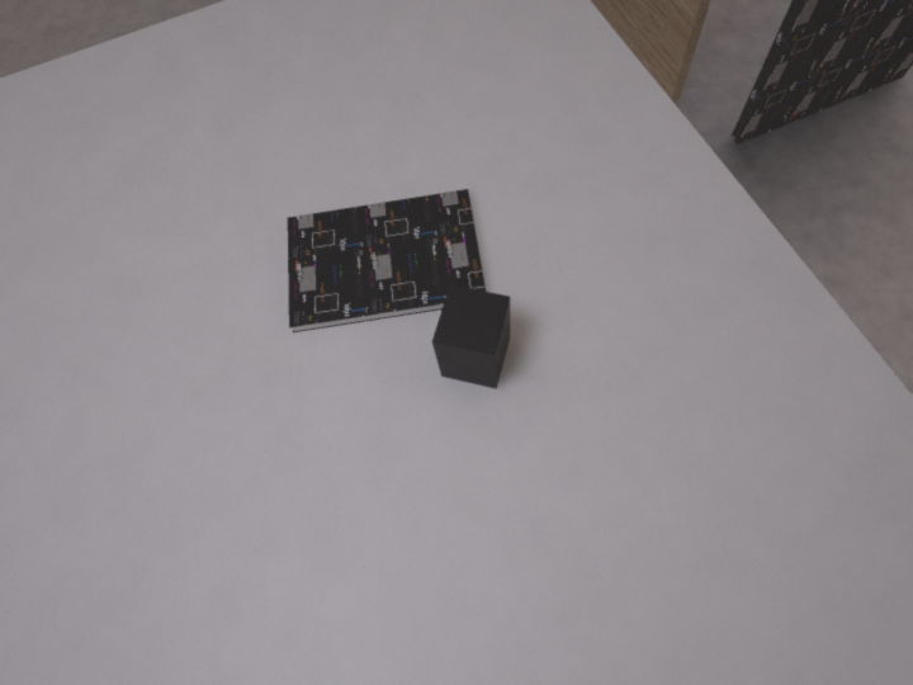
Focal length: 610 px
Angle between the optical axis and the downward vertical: 25°
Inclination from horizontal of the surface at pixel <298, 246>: 0°
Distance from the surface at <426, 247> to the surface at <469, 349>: 20 cm
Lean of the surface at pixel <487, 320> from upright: 90°
